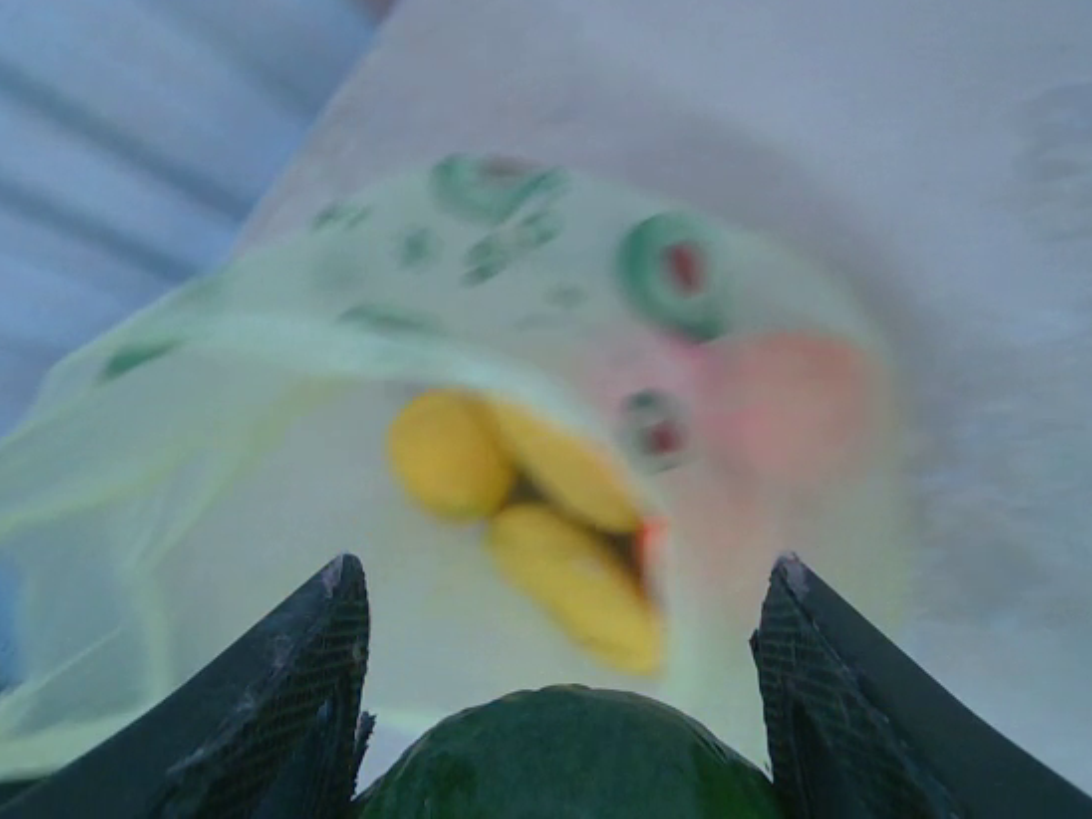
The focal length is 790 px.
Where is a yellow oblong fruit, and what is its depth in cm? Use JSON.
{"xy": [578, 479], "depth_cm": 37.9}
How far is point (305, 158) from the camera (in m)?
0.619
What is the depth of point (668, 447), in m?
0.260
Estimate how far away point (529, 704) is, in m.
0.078
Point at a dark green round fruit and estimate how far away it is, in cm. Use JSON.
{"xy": [556, 750], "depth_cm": 7.2}
